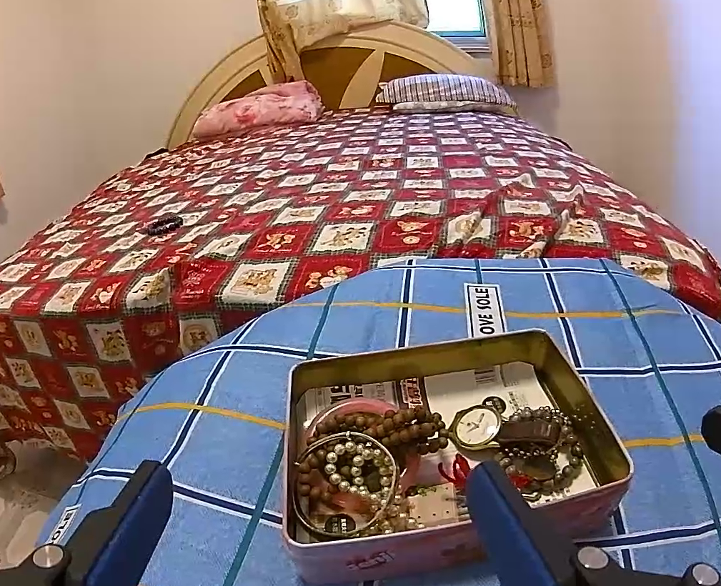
Input: Could you estimate how far the red patchwork cover near 384,196 is from the camera?
[a] 116.0 cm
[b] 50.6 cm
[c] 33.4 cm
[d] 76.6 cm
Output: d
Input: Between the open pink tin near 456,551 and the point at 562,386, which is at greater depth?
[a] the point at 562,386
[b] the open pink tin near 456,551
Output: a
Input: please estimate depth for the white label near 486,311
[a] 41.9 cm
[b] 23.8 cm
Output: a
Input: As seen in the photo, which lies farther from the camera: the point at 221,567 or the gold-faced watch near 474,424?
[a] the gold-faced watch near 474,424
[b] the point at 221,567
Output: a
Input: In this picture, how far from the camera is the point at 199,182?
[a] 341.8 cm
[b] 196.4 cm
[c] 112.8 cm
[d] 595.0 cm
Output: c
Input: Need depth of the point at 206,13 from the camera.
[a] 450.1 cm
[b] 201.4 cm
[c] 134.7 cm
[d] 301.1 cm
Output: b
Input: Depth estimate for the point at 592,24, please.
[a] 307.8 cm
[b] 183.7 cm
Output: b
Input: What's the camera's distance to the point at 13,191?
[a] 281.6 cm
[b] 167.1 cm
Output: b
